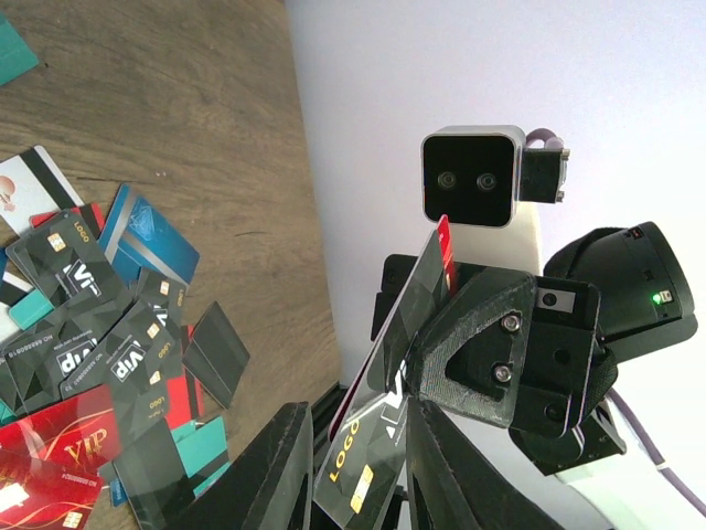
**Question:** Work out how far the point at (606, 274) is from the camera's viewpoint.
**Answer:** About 243mm from the camera.

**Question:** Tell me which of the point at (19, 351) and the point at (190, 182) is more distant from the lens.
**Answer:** The farther one is the point at (190, 182).

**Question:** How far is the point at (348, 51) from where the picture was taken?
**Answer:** Roughly 731mm.

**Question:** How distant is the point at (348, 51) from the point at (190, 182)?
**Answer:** Roughly 440mm.

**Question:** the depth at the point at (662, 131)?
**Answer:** 596mm, roughly.

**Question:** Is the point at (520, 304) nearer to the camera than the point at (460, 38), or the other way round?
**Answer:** The point at (520, 304) is closer to the camera.

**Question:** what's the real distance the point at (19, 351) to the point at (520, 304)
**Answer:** roughly 288mm

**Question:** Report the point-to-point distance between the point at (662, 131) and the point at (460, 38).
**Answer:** Around 324mm.

